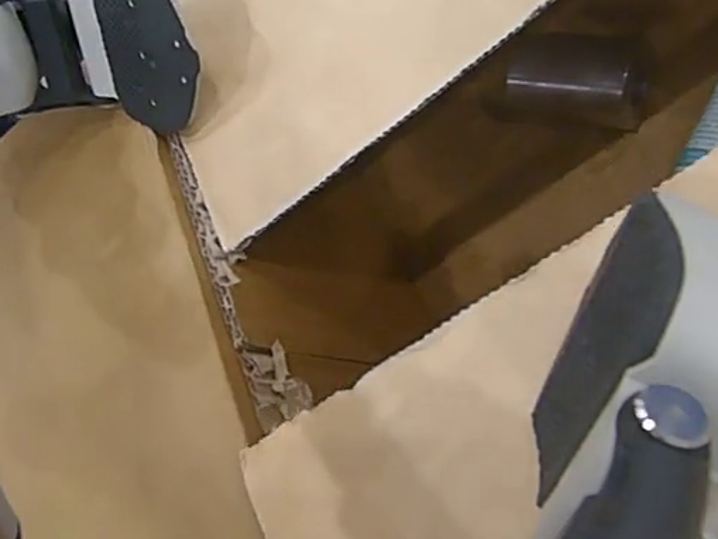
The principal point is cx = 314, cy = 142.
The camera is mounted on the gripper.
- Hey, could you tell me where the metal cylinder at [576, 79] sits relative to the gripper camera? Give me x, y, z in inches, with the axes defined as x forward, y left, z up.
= 11.3, -4.7, 1.6
